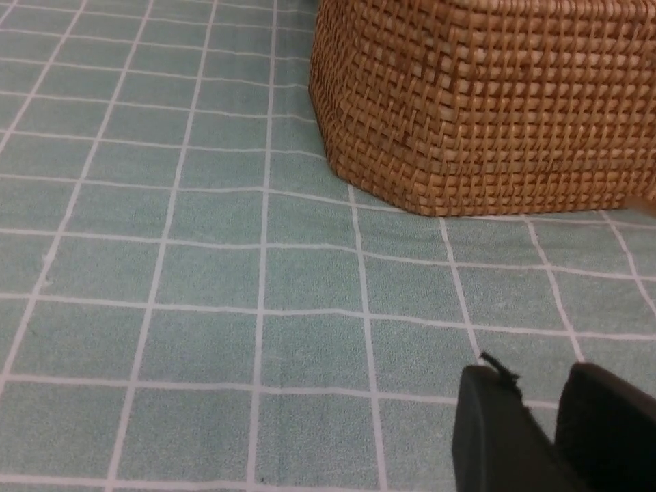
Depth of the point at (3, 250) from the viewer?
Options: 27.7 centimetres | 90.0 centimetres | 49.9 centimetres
27.7 centimetres
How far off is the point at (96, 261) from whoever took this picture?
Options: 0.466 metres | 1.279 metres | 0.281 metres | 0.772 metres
0.281 metres
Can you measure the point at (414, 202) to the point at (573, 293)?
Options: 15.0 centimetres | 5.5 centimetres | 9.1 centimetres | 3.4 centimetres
9.1 centimetres
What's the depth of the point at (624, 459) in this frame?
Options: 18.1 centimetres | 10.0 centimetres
10.0 centimetres
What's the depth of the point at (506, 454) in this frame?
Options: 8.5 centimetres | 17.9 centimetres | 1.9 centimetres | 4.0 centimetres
8.5 centimetres
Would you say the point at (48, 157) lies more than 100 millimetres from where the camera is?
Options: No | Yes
Yes
